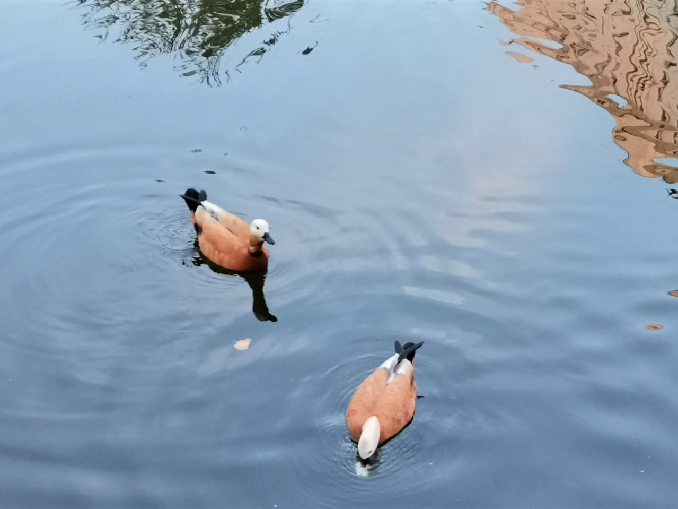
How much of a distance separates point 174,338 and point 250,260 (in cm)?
135

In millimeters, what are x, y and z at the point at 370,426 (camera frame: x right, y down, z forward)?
(230, 1242, 5960)

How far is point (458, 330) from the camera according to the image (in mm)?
7133

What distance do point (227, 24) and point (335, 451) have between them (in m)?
8.23

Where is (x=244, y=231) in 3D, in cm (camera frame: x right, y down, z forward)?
(-94, -23, 823)

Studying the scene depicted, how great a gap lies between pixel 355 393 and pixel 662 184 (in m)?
4.74

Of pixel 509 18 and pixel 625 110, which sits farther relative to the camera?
pixel 509 18

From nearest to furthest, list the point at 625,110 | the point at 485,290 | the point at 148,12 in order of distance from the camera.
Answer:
the point at 485,290, the point at 625,110, the point at 148,12

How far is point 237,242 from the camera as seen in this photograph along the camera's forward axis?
817 centimetres

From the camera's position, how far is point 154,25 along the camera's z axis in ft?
40.5

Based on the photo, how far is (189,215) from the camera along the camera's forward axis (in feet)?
29.2

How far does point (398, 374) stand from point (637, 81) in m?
6.83

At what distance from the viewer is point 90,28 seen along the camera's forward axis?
12326 mm

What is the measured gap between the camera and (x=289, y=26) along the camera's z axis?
12.5 metres

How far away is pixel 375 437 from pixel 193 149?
195 inches

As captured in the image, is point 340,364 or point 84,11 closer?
point 340,364

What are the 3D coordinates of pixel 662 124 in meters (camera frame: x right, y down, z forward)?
(4.00, -1.60, 10.20)

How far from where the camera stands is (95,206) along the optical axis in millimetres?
8830

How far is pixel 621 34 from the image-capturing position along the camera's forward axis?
1220 cm

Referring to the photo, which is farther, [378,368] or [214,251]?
[214,251]

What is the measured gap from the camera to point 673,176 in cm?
924

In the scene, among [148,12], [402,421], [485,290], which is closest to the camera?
[402,421]

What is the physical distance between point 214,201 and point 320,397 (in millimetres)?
3232
